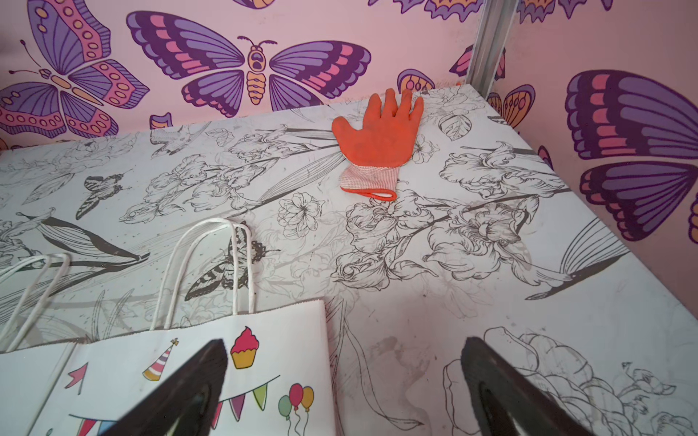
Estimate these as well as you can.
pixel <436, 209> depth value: 26.1 centimetres
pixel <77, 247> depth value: 28.1 centimetres
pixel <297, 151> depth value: 35.9 centimetres
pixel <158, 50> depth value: 39.9 centimetres
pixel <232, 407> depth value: 16.9 centimetres
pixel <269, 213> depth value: 28.6 centimetres
